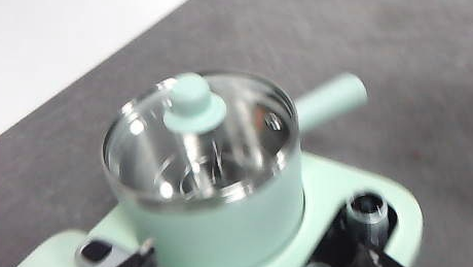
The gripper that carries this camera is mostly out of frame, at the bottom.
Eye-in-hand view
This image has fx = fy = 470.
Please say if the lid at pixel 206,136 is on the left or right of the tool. left
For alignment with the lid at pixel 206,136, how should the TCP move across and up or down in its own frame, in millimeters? left 41 millimeters, then down 50 millimeters
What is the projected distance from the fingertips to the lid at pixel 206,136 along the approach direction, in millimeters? 243 millimeters
